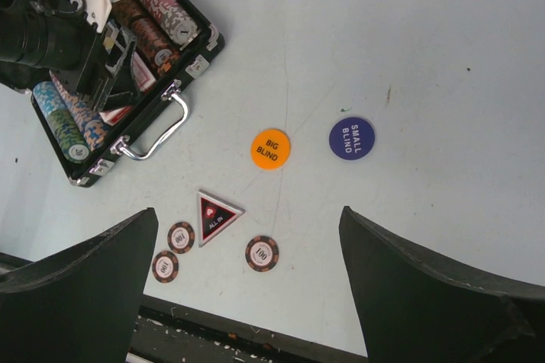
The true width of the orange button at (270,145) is 2 inches.
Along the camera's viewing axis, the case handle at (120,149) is 18 inches out.
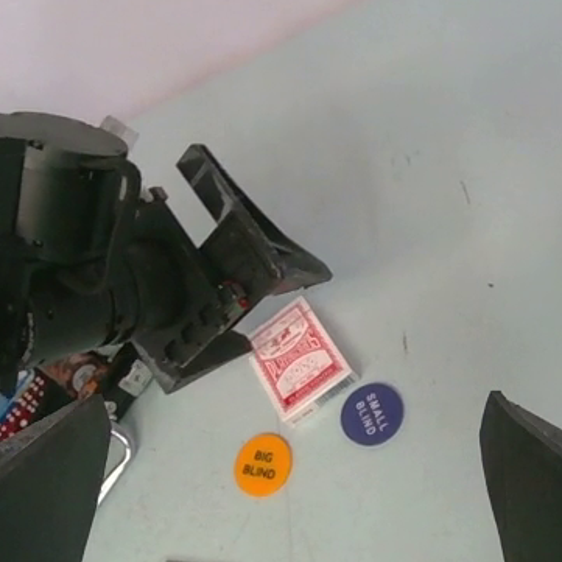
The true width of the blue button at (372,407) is 2 inches.
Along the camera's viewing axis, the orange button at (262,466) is 20 inches out.
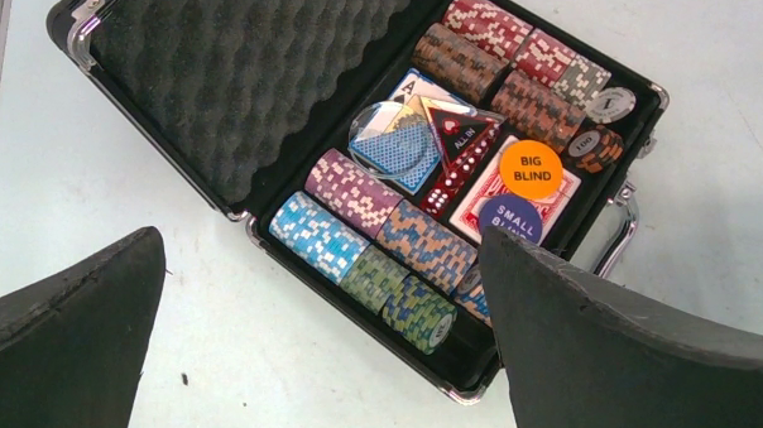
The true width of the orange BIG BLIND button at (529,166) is 2 inches.
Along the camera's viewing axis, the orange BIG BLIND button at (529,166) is 17 inches out.
